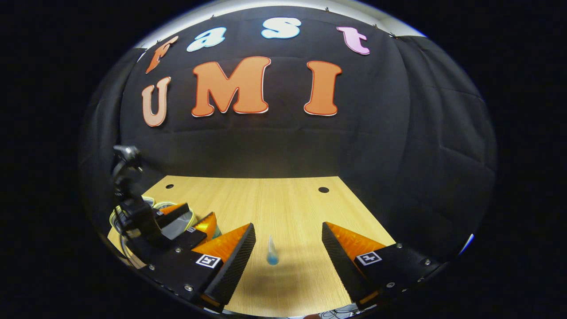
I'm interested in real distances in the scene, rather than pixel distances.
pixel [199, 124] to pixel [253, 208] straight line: 502 mm.
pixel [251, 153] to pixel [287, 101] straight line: 324 mm.
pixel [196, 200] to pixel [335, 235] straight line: 621 mm.
